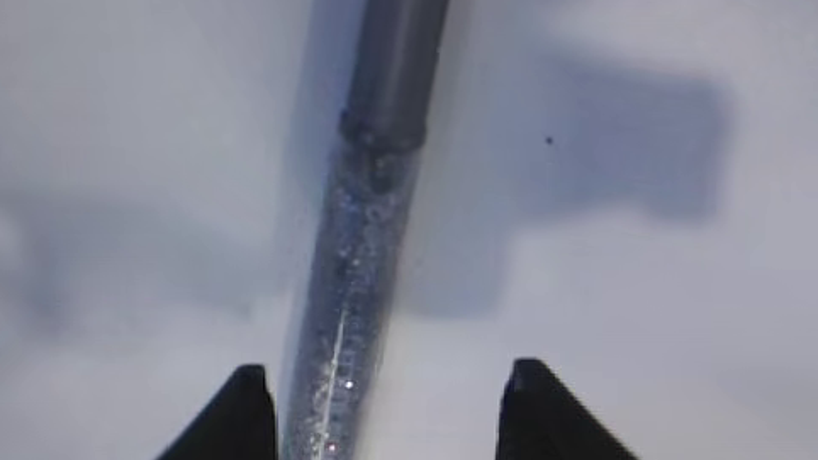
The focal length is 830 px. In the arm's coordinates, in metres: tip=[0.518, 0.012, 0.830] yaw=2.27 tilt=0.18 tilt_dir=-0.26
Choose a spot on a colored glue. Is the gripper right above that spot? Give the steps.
Colored glue: at (360, 286)
Going straight down, the gripper lands at: (403, 266)
Gap right in the picture: about -0.007 m
Gap up in the picture: about -0.003 m
Picture right, in the arm's axes = (cos(yaw), sin(yaw)) = (cos(2.27), sin(2.27)) = (-0.644, 0.765)
Picture up, in the arm's axes = (-sin(yaw), cos(yaw)) = (-0.765, -0.644)
Move = gap right * picture right + gap up * picture up = -0.007 * (-0.644, 0.765) + (-0.003) * (-0.765, -0.644) = (0.007, -0.003) m
Target = tip + move = (0.518, 0.012) + (0.007, -0.003) = (0.525, 0.009) m
Distance to move = sqrt(0.007^2 + (-0.003)^2) = 0.008 m
Lined up (within 0.02 m)? 0.008 < 0.02, so yes
